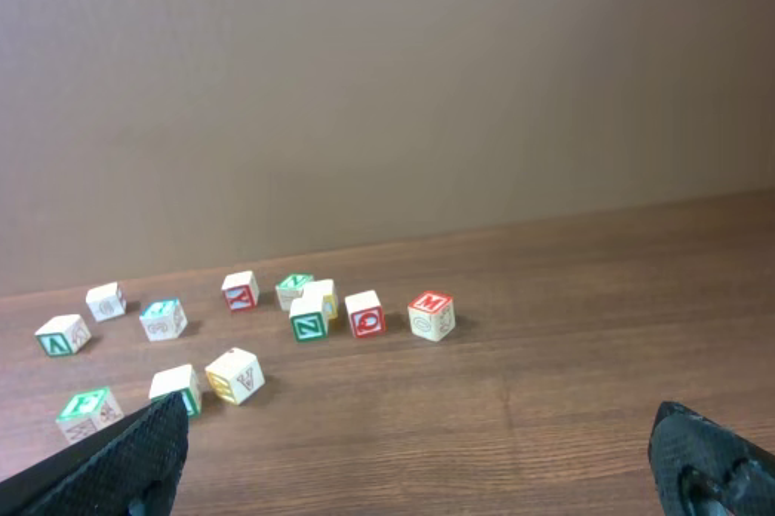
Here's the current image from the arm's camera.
[request] gripper has to go left to reach the animal cube at <234, 372>? (Y/N)
[reply] Y.
[request] gripper has to go left to reach the bee-and-Y cube at <92, 409>? (Y/N)
[reply] Y.
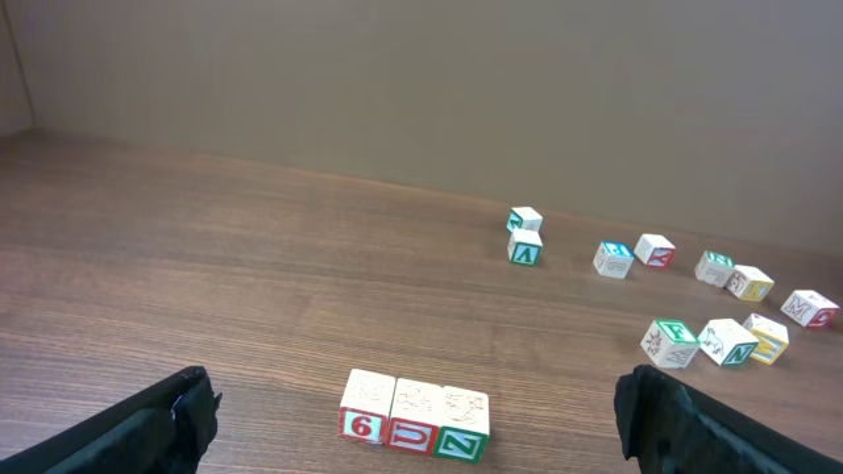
[request] gripper has to go left to reach the animal cube at <727, 341>? (Y/N)
[reply] N.
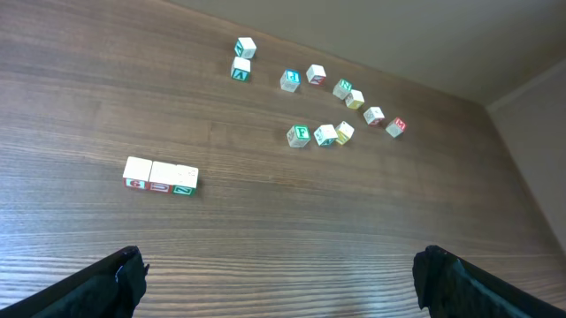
[request] gripper has to go left to reach the animal cube at <138, 166>? (Y/N)
[reply] Y.
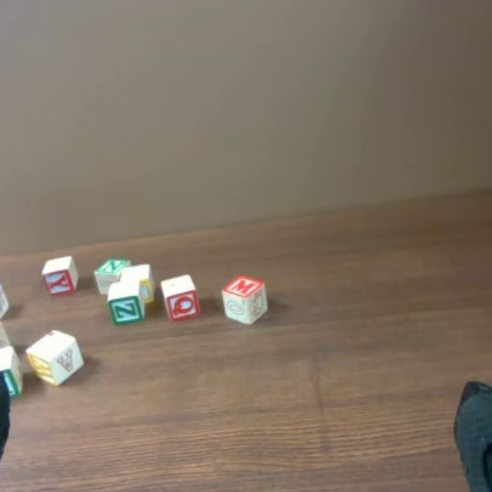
[request] gripper has to go left to reach the animal cube at <55, 355>? (Y/N)
[reply] Y.
